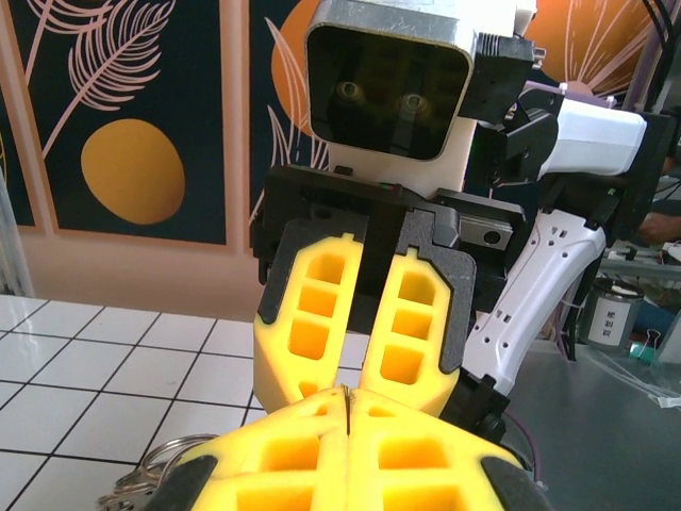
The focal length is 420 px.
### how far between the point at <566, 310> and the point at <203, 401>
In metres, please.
0.605 m.

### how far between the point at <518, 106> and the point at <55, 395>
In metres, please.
0.625 m.

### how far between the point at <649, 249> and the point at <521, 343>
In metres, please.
1.036 m.

